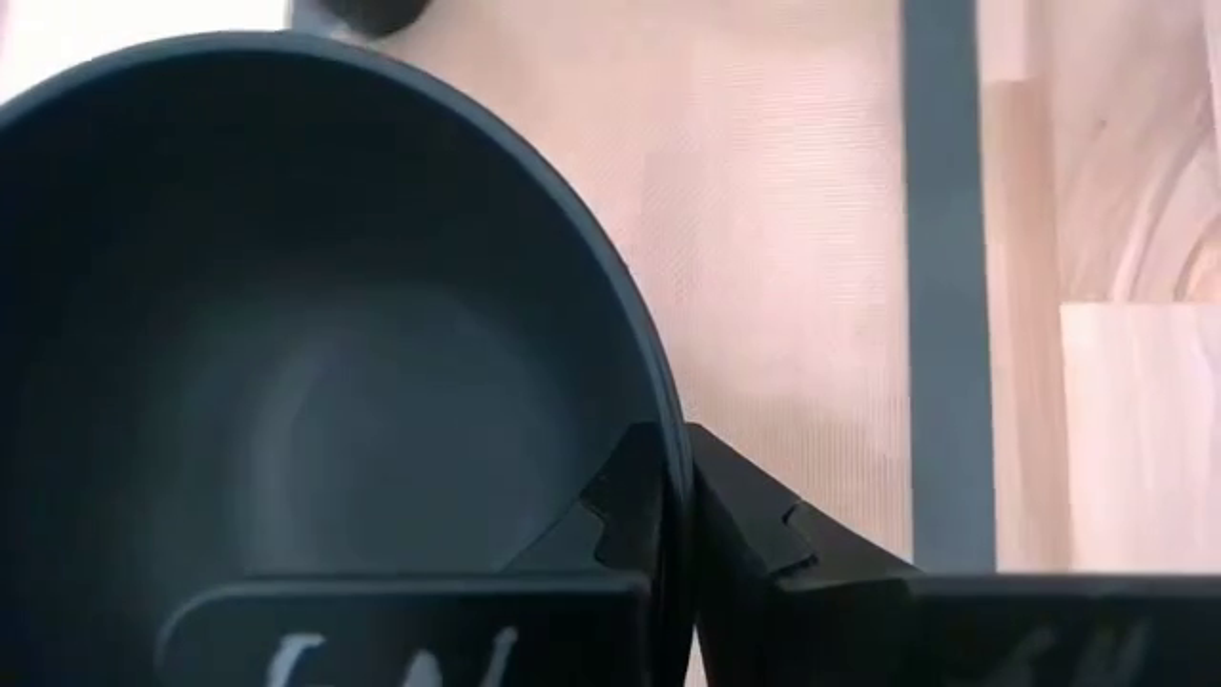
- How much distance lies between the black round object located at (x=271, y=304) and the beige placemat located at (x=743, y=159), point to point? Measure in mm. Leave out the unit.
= 168
